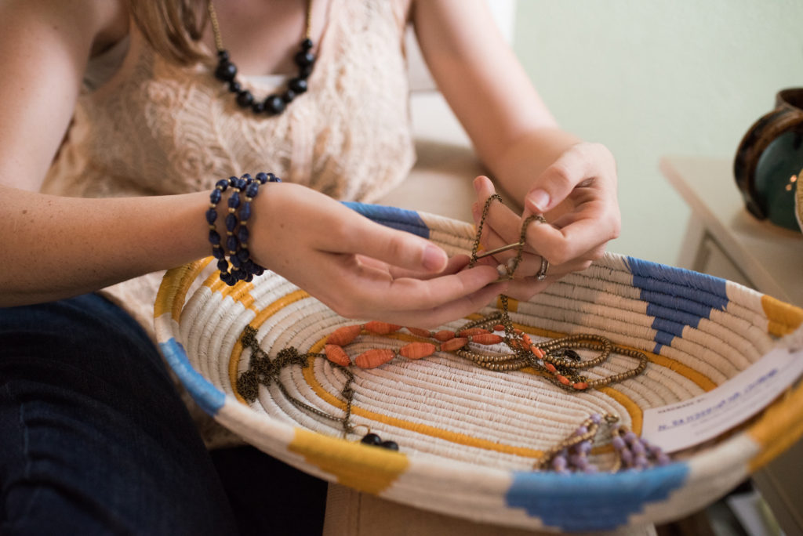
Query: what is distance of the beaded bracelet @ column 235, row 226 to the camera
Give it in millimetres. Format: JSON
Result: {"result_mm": 499}
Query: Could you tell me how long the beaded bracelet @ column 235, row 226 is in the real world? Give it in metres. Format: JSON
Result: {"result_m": 0.075}
